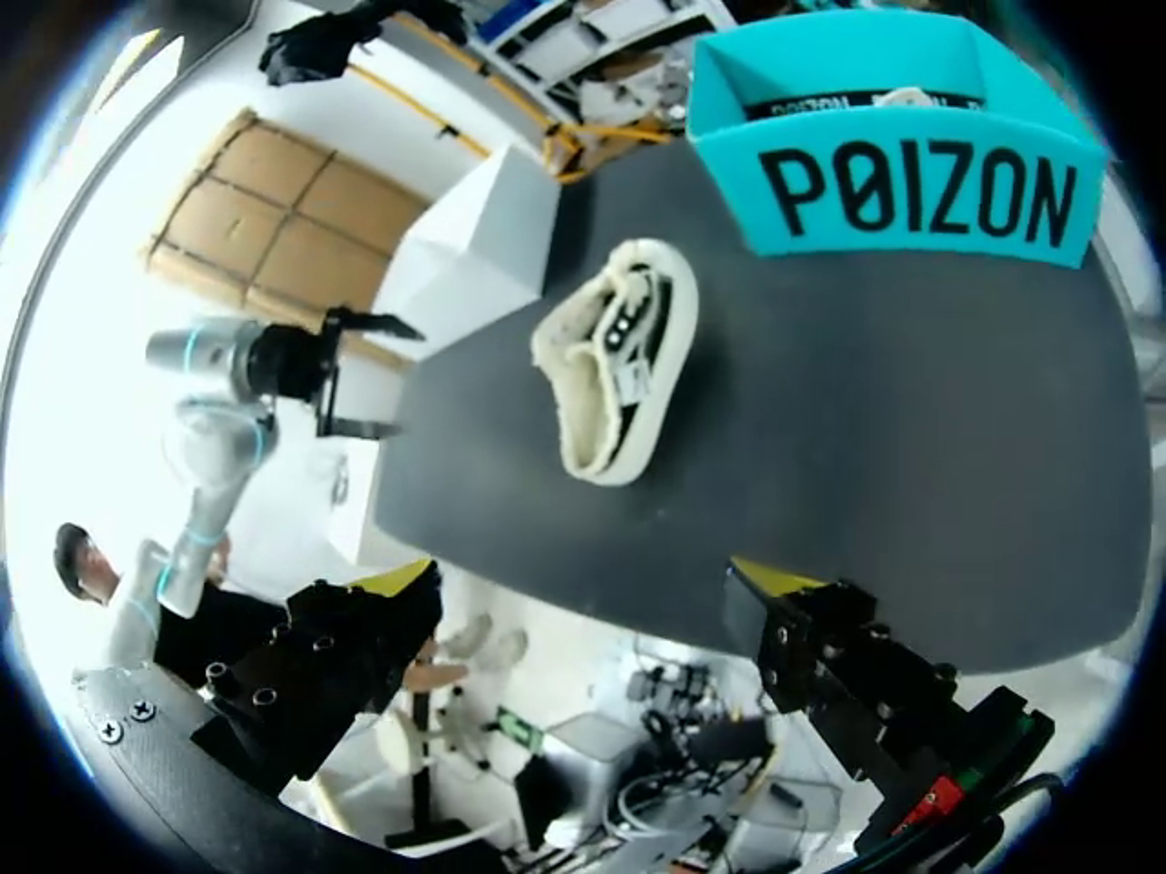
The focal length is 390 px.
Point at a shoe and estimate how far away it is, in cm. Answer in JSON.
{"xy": [611, 355], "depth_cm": 31.0}
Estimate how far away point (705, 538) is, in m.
0.301
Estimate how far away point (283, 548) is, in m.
1.152
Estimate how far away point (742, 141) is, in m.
0.208
